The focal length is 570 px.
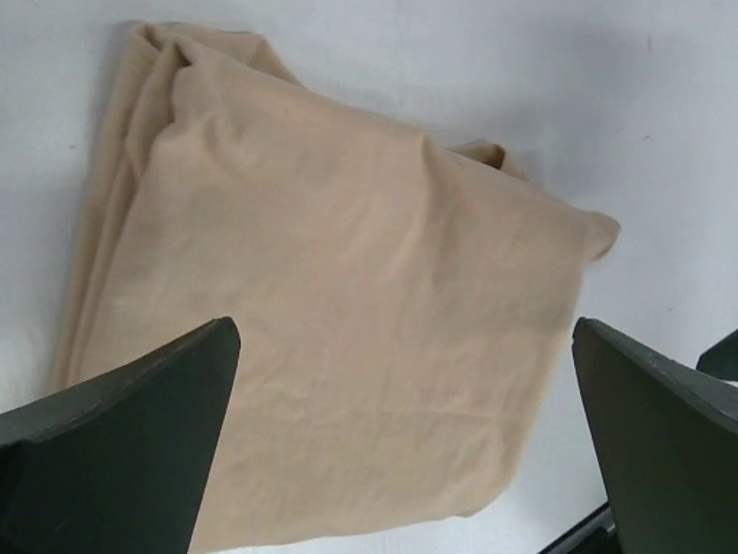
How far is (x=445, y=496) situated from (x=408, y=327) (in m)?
0.11

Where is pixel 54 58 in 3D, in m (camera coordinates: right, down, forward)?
(-0.114, -0.079, 0.207)

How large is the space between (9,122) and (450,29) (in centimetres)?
20.7

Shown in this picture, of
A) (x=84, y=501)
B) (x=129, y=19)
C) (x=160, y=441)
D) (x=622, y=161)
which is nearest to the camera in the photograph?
(x=84, y=501)

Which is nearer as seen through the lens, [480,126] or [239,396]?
[239,396]

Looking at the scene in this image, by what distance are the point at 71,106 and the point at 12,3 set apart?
0.04 m

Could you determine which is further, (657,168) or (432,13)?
(657,168)

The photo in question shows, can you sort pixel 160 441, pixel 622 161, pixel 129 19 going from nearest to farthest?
pixel 160 441 < pixel 129 19 < pixel 622 161

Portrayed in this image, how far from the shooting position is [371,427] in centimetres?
31.0

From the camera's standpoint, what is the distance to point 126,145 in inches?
8.56

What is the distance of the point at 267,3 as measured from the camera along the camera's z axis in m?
0.24

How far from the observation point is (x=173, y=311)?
0.23m

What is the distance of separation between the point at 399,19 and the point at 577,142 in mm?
163

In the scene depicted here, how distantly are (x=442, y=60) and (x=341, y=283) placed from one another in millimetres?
132

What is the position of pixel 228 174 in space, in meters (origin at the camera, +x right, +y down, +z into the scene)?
(-0.058, -0.042, 0.232)

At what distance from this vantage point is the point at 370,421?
309 millimetres

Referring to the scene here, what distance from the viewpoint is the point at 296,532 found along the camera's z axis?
0.930 ft

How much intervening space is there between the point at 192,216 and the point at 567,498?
0.42 metres

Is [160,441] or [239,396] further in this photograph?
[239,396]

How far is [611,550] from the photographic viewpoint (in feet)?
1.81

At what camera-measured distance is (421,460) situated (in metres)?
0.33

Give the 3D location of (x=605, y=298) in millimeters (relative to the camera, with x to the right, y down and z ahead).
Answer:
(187, 17, 439)

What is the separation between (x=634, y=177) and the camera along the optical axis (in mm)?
420
